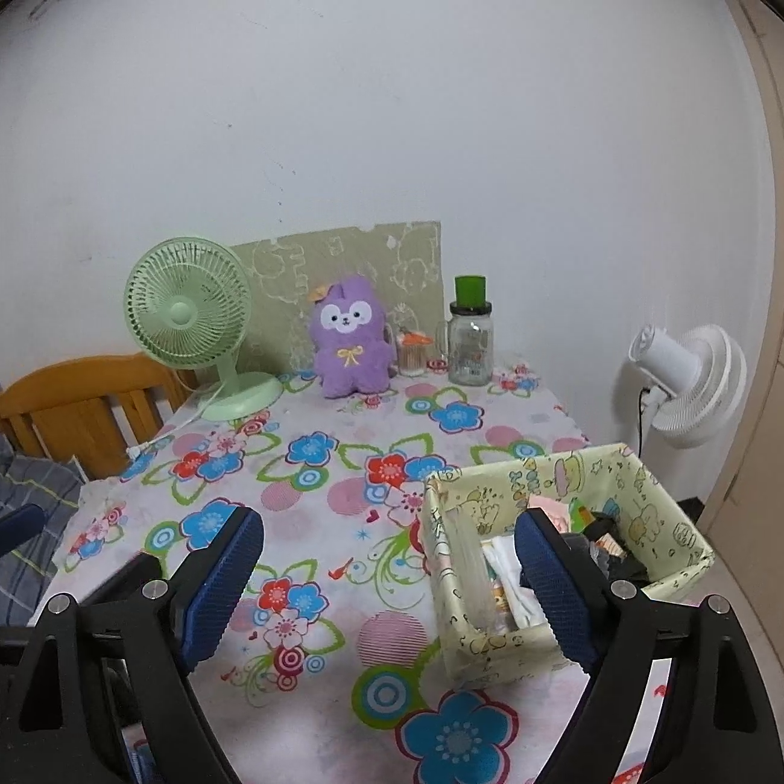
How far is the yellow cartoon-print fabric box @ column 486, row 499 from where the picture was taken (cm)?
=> Its depth is about 30.1 centimetres.
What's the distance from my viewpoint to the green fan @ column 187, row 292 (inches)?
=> Roughly 18.1 inches.
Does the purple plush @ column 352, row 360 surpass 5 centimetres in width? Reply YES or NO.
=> YES.
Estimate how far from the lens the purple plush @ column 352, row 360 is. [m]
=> I'd estimate 0.615 metres.
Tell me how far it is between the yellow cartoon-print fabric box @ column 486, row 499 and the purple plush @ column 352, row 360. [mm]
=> roughly 380 millimetres
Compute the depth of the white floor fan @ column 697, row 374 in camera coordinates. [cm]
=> Roughly 56.3 centimetres from the viewpoint.
